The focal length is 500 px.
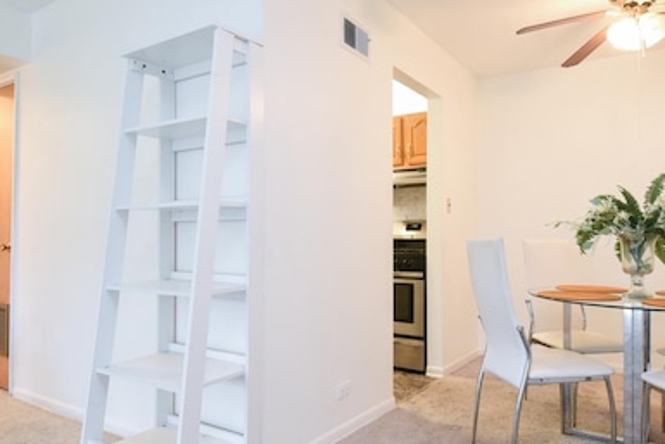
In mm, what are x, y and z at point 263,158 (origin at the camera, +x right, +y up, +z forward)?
(-287, 271, 2187)

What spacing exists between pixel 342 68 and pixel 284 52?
1.57ft

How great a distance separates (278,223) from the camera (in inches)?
89.6

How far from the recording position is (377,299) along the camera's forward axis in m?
2.98

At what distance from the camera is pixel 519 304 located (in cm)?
418

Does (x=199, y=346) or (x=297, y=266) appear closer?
(x=199, y=346)

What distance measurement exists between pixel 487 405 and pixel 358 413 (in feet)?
2.83

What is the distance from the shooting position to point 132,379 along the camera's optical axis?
2005mm

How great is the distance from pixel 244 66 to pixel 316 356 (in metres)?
1.39

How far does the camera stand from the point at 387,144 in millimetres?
3113

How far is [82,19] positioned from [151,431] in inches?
93.5

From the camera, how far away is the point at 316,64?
8.28 feet

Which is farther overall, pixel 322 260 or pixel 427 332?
pixel 427 332

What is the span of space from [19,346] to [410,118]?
131 inches

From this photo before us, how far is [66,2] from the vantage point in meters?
3.23

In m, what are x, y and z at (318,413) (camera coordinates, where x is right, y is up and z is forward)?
(-0.06, -0.94, 2.45)

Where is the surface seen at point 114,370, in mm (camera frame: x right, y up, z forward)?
(-863, -596, 2074)

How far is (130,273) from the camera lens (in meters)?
2.76

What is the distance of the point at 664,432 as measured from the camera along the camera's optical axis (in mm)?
2551

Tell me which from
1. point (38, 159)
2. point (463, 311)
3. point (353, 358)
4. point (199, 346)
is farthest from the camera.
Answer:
point (463, 311)

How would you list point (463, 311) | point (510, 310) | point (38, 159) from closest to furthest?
point (510, 310) < point (38, 159) < point (463, 311)

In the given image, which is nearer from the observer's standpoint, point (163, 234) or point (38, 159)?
point (163, 234)

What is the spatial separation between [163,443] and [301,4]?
2039mm
